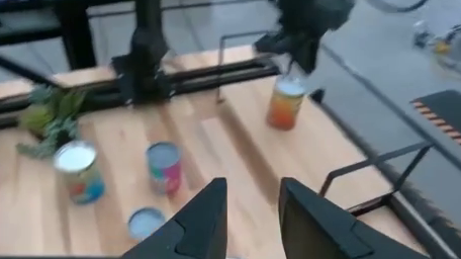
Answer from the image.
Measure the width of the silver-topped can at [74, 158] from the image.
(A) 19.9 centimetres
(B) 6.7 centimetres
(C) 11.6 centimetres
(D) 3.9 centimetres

(B)

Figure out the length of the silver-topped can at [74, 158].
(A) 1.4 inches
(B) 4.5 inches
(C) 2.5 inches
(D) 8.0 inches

(B)

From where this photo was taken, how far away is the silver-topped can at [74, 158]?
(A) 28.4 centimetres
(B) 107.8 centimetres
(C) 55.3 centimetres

(C)

